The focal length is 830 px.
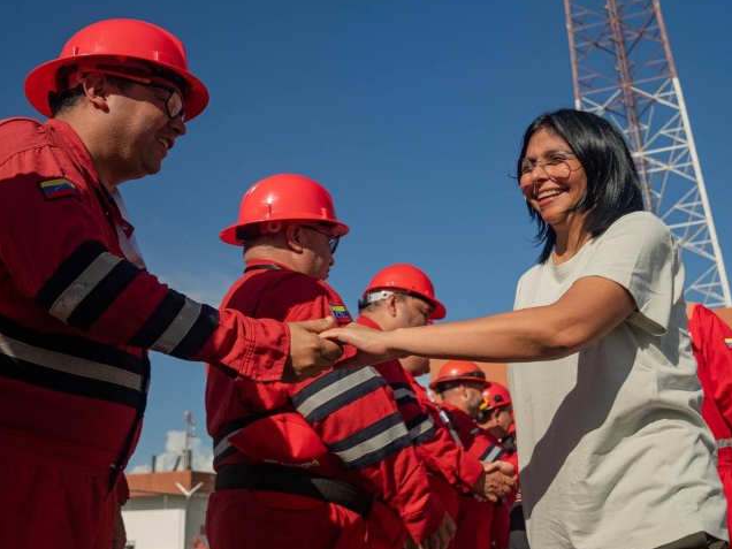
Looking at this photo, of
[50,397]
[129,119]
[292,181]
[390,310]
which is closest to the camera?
[50,397]

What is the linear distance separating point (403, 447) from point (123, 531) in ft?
5.84

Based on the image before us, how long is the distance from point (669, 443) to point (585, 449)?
0.25 meters

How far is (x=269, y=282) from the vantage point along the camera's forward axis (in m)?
3.89

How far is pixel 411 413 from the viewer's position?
5.07m

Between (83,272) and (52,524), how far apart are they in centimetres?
70

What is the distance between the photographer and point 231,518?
365cm

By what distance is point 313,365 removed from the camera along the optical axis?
2730 mm

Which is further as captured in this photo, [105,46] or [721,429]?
[721,429]

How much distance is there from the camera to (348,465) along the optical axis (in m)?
3.66

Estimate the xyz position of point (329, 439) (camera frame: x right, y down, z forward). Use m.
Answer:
(-0.16, 0.71, 3.60)

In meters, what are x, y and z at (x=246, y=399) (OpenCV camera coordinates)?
(-0.54, 0.56, 3.72)

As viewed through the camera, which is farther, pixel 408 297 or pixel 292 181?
pixel 408 297

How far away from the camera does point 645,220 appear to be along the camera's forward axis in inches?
109

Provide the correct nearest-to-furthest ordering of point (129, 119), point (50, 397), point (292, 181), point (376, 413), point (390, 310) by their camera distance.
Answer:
point (50, 397), point (129, 119), point (376, 413), point (292, 181), point (390, 310)

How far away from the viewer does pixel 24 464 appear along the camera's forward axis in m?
2.22

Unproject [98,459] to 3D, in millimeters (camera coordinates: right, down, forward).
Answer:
(-792, 549, 2430)

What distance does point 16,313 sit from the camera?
2.31m

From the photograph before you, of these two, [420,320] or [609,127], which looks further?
[420,320]

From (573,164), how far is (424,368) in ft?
13.1

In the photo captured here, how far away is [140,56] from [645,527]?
2.34 metres

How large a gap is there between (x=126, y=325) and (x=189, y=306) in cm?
21

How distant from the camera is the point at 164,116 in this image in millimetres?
3121
